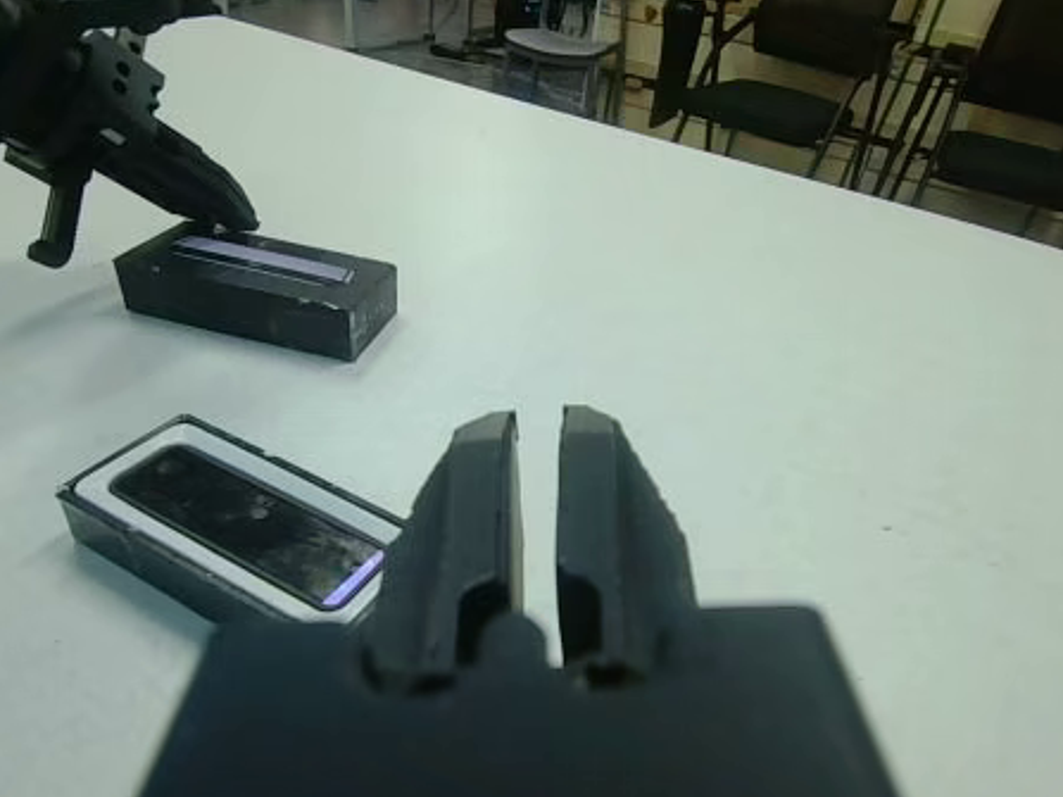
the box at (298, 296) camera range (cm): 31.2
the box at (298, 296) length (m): 0.126
